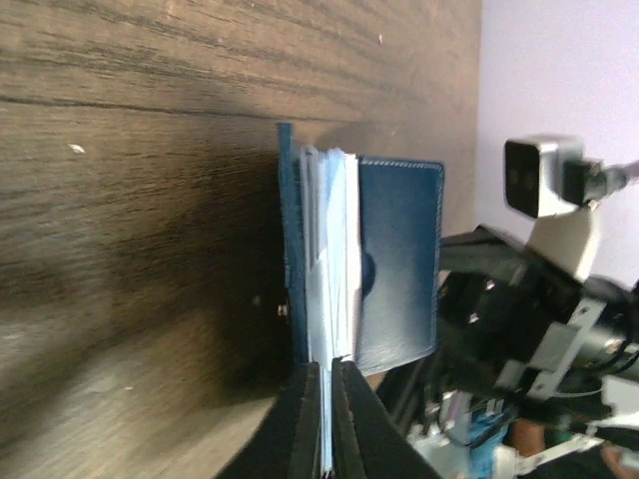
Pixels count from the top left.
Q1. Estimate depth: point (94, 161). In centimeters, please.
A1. 8.6 centimeters.

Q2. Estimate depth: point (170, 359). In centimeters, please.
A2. 10.9 centimeters.

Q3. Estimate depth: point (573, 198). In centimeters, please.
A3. 19.6 centimeters.

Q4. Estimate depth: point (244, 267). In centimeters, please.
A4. 13.5 centimeters.

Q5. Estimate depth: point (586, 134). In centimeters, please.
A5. 59.1 centimeters.

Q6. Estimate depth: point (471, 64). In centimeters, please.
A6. 52.2 centimeters.

